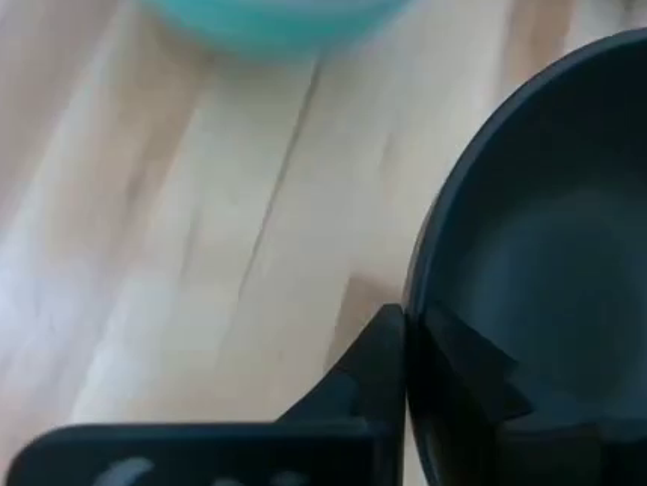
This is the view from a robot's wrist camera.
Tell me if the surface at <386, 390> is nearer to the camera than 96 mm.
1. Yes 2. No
1

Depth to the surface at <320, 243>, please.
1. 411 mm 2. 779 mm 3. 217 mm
3

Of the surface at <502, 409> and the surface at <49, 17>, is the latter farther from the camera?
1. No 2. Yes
2

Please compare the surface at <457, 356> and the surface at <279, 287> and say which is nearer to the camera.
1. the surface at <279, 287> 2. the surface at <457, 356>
2

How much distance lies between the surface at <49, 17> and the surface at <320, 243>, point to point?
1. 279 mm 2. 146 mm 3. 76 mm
2

